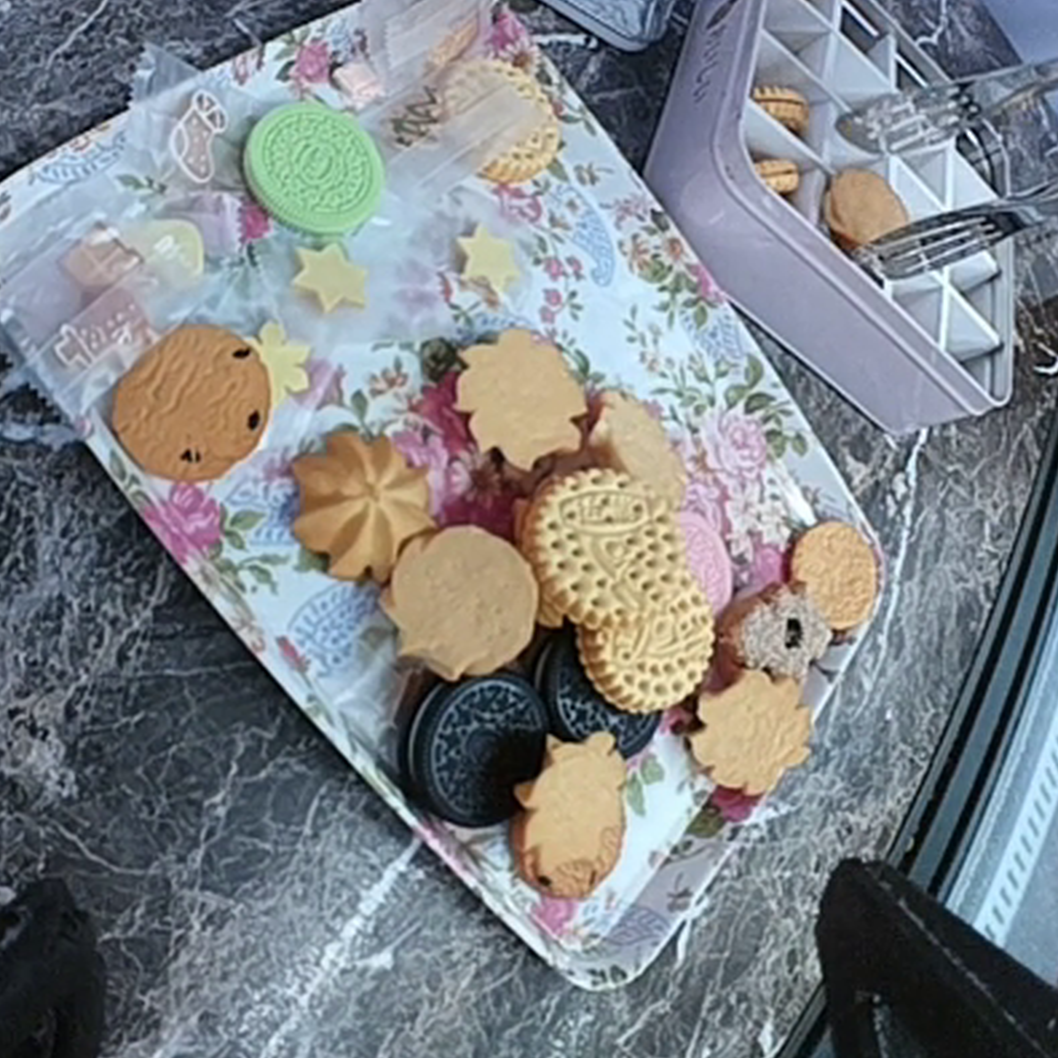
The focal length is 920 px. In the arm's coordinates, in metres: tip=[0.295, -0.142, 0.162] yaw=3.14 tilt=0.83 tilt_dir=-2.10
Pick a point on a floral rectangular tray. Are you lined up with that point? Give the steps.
Floral rectangular tray: at (612, 282)
Going straight down, the gripper lands at: (183, 798)
Error right in the image: about 0.143 m
Error up in the image: about 0.168 m
Image right, in the arm's axes = (cos(yaw), sin(yaw)) = (cos(3.14), sin(3.14)) = (-1.000, 0.002)
Image up, in the arm's axes = (-sin(yaw), cos(yaw)) = (-0.002, -1.000)
Move = error right * image right + error up * image up = 0.143 * (-1.000, 0.002) + 0.168 * (-0.002, -1.000) = (-0.143, -0.168) m
Goal = tip + move = (0.295, -0.142) + (-0.143, -0.168) = (0.152, -0.310) m
Length of the move = sqrt((-0.143)^2 + (-0.168)^2) = 0.221 m
Lined up (within 0.02 m)? 0.221 >= 0.02, so no
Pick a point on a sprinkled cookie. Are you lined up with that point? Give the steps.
Sprinkled cookie: at (188, 416)
Going straight down, the gripper lands at: (183, 798)
Error right in the image: about -0.004 m
Error up in the image: about 0.098 m
Image right, in the arm's axes = (cos(yaw), sin(yaw)) = (cos(3.14), sin(3.14)) = (-1.000, 0.002)
Image up, in the arm's axes = (-sin(yaw), cos(yaw)) = (-0.002, -1.000)
Move = error right * image right + error up * image up = -0.004 * (-1.000, 0.002) + 0.098 * (-0.002, -1.000) = (0.004, -0.098) m
Goal = tip + move = (0.295, -0.142) + (0.004, -0.098) = (0.299, -0.240) m
Length of the move = sqrt(0.004^2 + (-0.098)^2) = 0.098 m
Lined up (within 0.02 m)? 0.098 >= 0.02, so no
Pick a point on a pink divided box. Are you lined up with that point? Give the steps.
Pink divided box: at (914, 349)
Going straight down, the gripper lands at: (183, 798)
Error right in the image: about 0.261 m
Error up in the image: about 0.149 m
Image right, in the arm's axes = (cos(yaw), sin(yaw)) = (cos(3.14), sin(3.14)) = (-1.000, 0.002)
Image up, in the arm's axes = (-sin(yaw), cos(yaw)) = (-0.002, -1.000)
Move = error right * image right + error up * image up = 0.261 * (-1.000, 0.002) + 0.149 * (-0.002, -1.000) = (-0.261, -0.148) m
Goal = tip + move = (0.295, -0.142) + (-0.261, -0.148) = (0.034, -0.290) m
Length of the move = sqrt((-0.261)^2 + (-0.148)^2) = 0.300 m
Lined up (within 0.02 m)? 0.300 >= 0.02, so no
